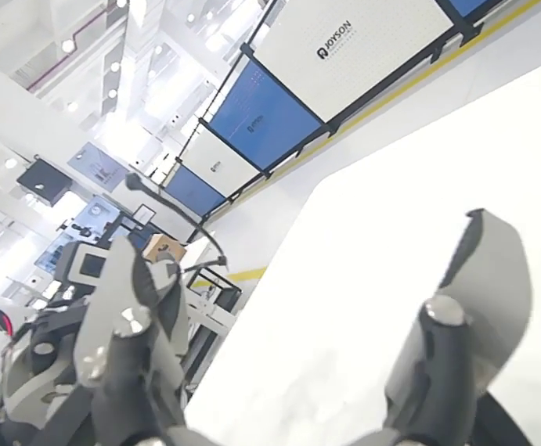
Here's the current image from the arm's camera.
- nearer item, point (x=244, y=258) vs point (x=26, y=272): Point (x=244, y=258)
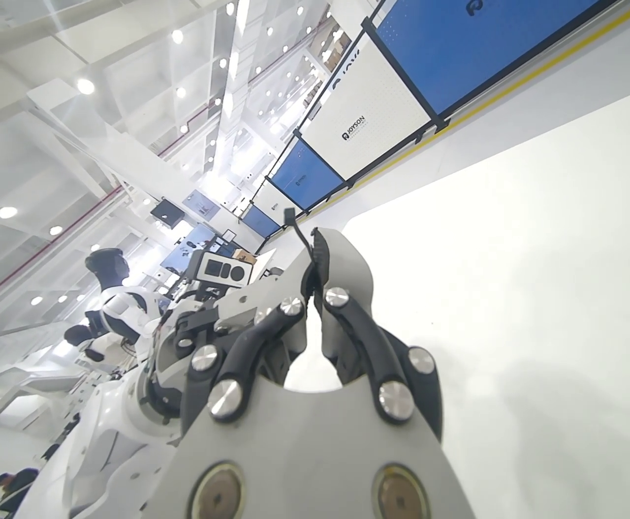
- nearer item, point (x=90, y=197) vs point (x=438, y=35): Point (x=438, y=35)
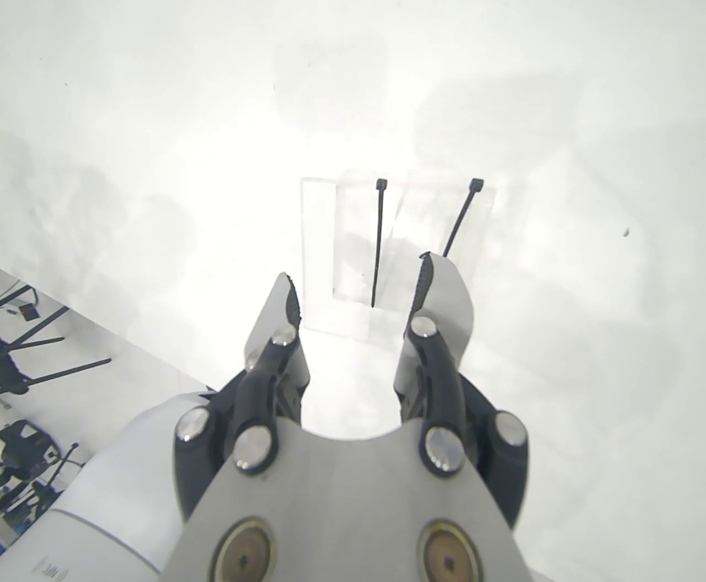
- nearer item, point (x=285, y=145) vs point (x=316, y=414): Point (x=285, y=145)
